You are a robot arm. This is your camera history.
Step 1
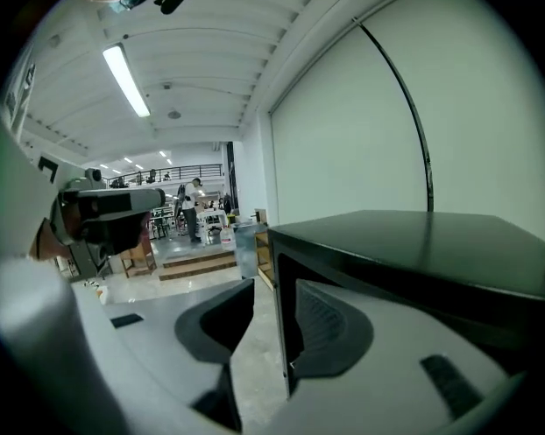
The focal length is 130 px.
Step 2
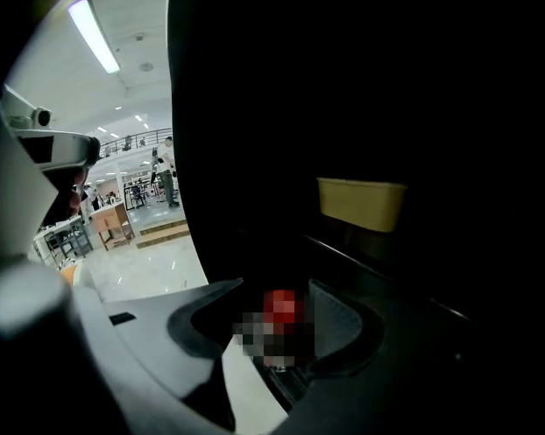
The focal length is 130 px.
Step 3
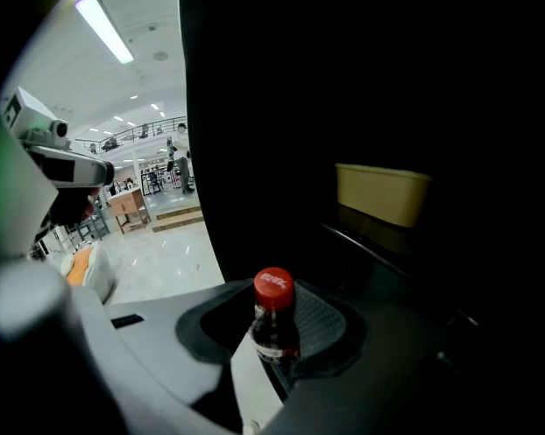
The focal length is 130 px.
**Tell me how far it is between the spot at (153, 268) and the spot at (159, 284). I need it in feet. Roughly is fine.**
1 foot

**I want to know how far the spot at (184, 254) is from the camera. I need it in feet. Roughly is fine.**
5 feet

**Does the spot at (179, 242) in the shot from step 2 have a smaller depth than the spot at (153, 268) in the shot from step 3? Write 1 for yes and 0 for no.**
0

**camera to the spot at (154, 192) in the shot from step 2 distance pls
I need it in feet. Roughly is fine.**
13 feet

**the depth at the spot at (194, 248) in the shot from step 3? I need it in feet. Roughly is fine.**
5 feet

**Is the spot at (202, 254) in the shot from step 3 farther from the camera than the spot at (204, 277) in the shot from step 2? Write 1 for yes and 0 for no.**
1

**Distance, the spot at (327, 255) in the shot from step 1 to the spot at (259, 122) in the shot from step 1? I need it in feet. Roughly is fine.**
8 feet

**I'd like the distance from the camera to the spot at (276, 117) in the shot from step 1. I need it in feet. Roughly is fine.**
6 feet

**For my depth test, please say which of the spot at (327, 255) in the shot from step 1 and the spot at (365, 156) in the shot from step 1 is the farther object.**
the spot at (365, 156) in the shot from step 1

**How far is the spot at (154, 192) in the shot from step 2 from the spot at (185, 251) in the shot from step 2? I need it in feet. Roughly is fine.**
14 feet

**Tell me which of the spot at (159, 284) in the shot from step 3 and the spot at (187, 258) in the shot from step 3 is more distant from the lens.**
the spot at (187, 258) in the shot from step 3

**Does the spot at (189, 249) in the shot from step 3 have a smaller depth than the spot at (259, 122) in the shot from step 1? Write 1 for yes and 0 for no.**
1

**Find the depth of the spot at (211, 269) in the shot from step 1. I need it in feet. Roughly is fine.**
7 feet

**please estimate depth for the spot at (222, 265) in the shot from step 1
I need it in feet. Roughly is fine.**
8 feet

